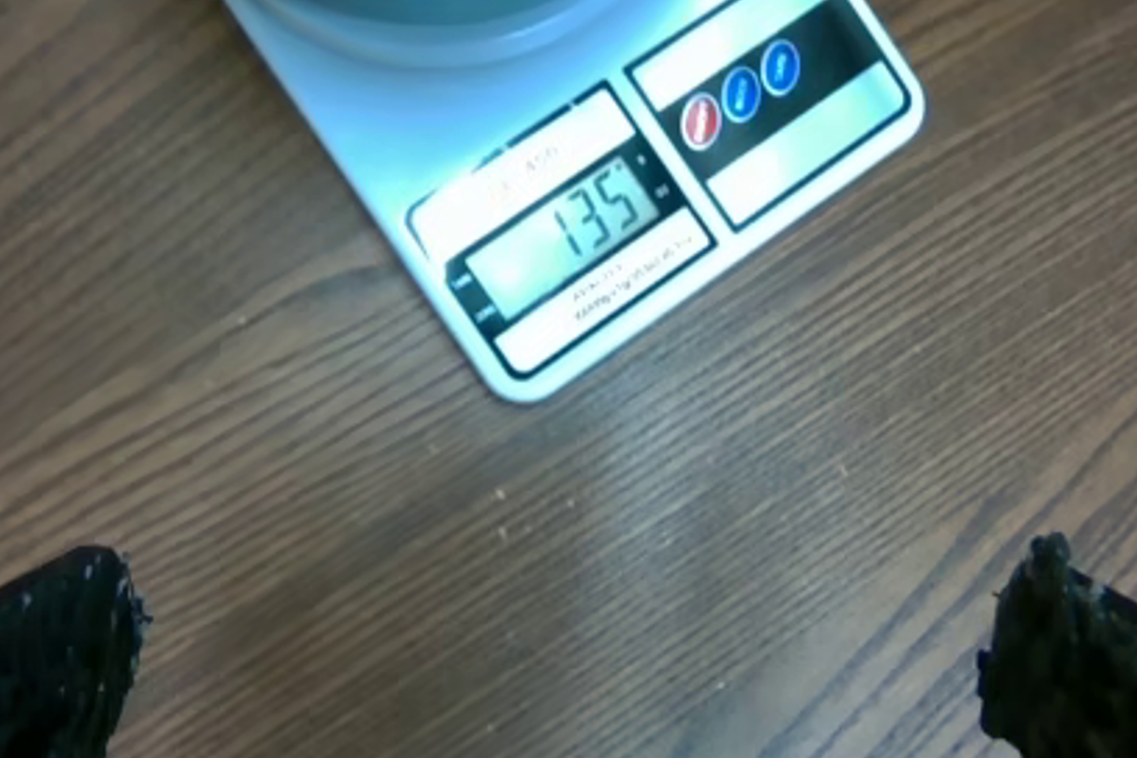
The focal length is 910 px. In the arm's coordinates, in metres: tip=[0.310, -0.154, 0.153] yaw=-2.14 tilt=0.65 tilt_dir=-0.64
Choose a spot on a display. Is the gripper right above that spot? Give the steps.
Display: at (542, 252)
Spot straight below the gripper: (542, 509)
Offset right in the picture ≈ -0.002 m
Offset up in the picture ≈ 0.069 m
Picture right, in the arm's axes = (cos(yaw), sin(yaw)) = (cos(-2.14), sin(-2.14)) = (-0.539, -0.842)
Picture up, in the arm's axes = (-sin(yaw), cos(yaw)) = (0.842, -0.539)
Move = offset right × picture right + offset up × picture up = -0.002 × (-0.539, -0.842) + 0.069 × (0.842, -0.539) = (0.059, -0.036) m
Target = tip + move = (0.310, -0.154) + (0.059, -0.036) = (0.369, -0.190) m
Length of the move = √(0.059² + (-0.036)²) = 0.069 m
Lined up (within 0.02 m)? 0.069 ≥ 0.02, so no
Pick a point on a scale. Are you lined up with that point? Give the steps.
Scale: at (586, 143)
Spot straight below the gripper: (542, 509)
Offset right in the picture ≈ 0.009 m
Offset up in the picture ≈ 0.099 m
Picture right, in the arm's axes = (cos(yaw), sin(yaw)) = (cos(-2.14), sin(-2.14)) = (-0.539, -0.842)
Picture up, in the arm's axes = (-sin(yaw), cos(yaw)) = (0.842, -0.539)
Move = offset right × picture right + offset up × picture up = 0.009 × (-0.539, -0.842) + 0.099 × (0.842, -0.539) = (0.079, -0.061) m
Target = tip + move = (0.310, -0.154) + (0.079, -0.061) = (0.389, -0.215) m
Length of the move = √(0.079² + (-0.061)²) = 0.100 m
Lined up (within 0.02 m)? 0.100 ≥ 0.02, so no
